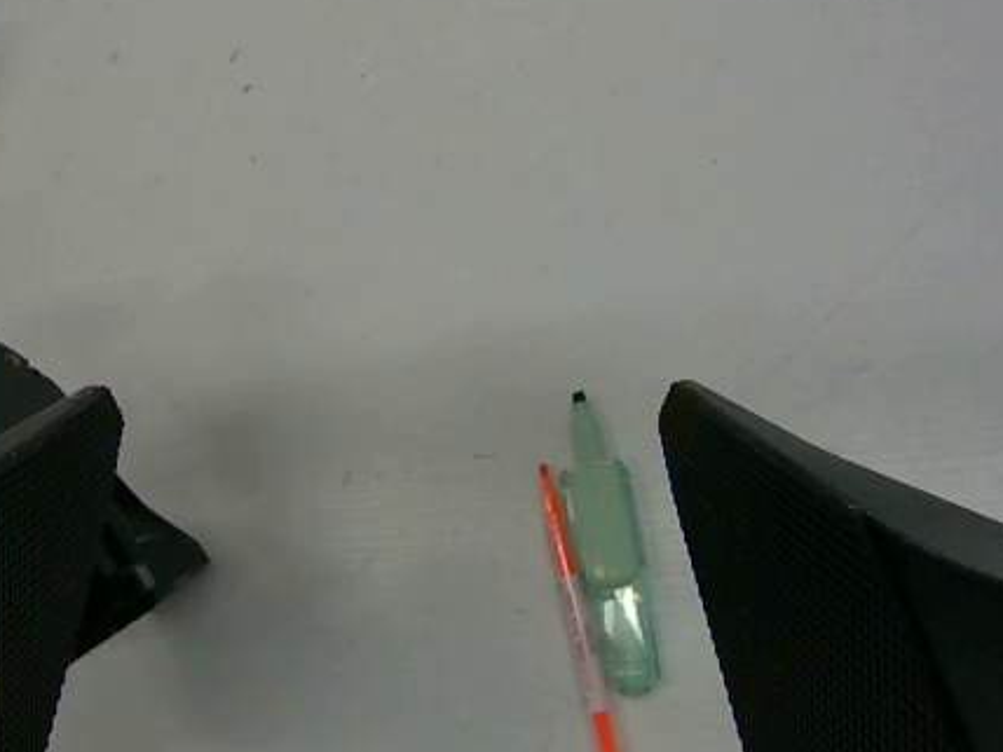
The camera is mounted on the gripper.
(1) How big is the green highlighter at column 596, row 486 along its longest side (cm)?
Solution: approximately 11 cm
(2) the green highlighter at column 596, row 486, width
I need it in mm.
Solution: approximately 24 mm
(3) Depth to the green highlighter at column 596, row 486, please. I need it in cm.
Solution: approximately 35 cm
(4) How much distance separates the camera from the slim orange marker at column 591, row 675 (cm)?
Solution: approximately 34 cm
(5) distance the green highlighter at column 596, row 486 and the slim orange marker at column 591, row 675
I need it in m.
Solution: approximately 0.07 m
